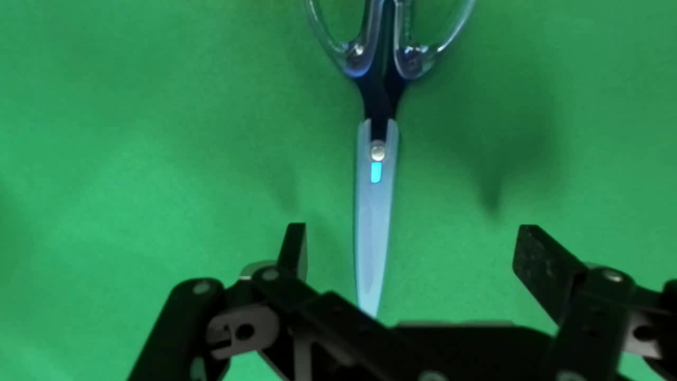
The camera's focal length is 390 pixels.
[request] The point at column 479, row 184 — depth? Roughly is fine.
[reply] 17 centimetres.
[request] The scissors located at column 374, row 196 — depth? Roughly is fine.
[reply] 17 centimetres.
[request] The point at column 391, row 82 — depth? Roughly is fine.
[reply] 15 centimetres.
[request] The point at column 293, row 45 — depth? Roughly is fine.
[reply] 15 centimetres.
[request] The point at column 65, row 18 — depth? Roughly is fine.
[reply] 14 centimetres.
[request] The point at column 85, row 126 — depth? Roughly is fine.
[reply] 16 centimetres.
